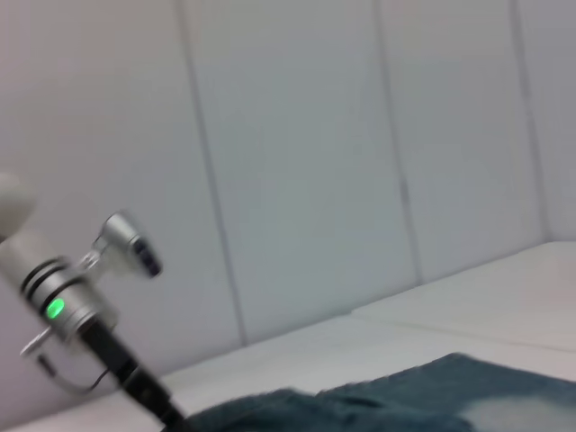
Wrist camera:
**Question:** Measure how much further back the point at (507, 103) is relative to the point at (168, 258). A rough figure will do.
**Answer:** 30 cm

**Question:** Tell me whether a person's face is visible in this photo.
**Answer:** No, no face is visible.

**Question:** What is the distance between the camera and the point at (465, 52)? A rough figure will do.
**Answer:** 115 cm

**Question:** Guess how far the point at (422, 396) is from the lens. A rough figure will do.
**Answer:** 55 cm

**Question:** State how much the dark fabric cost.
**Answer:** Can't tell its price from the photo.

**Question:** Please determine whether the point at (433, 323) is closer to the camera than the point at (316, 226). Reply YES or NO.
**Answer:** YES

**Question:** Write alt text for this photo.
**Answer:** A robot arm with a glowing green light reaches down to dark blue-green fabric on a white surface.

